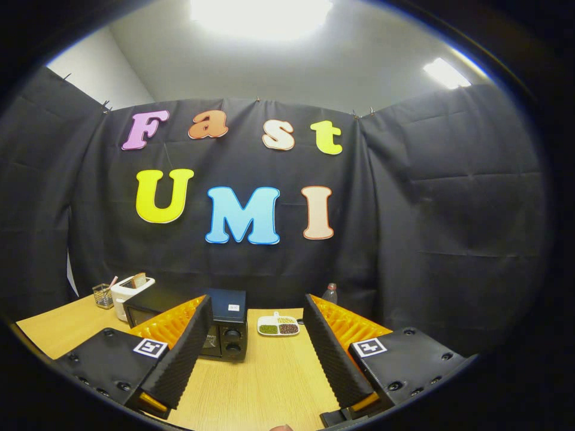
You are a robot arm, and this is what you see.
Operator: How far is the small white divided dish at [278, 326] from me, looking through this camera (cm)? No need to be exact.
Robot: About 57 cm
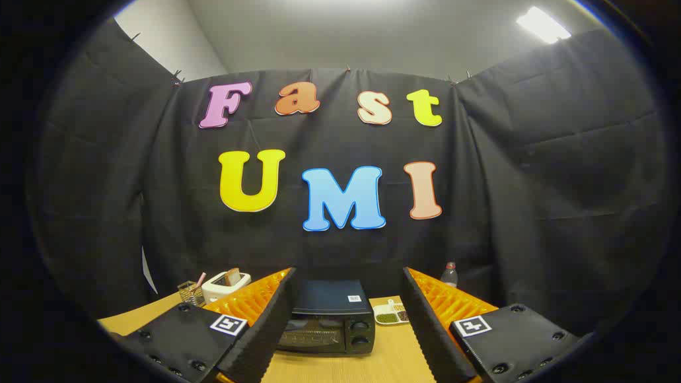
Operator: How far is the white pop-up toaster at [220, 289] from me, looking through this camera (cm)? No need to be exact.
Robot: About 51 cm
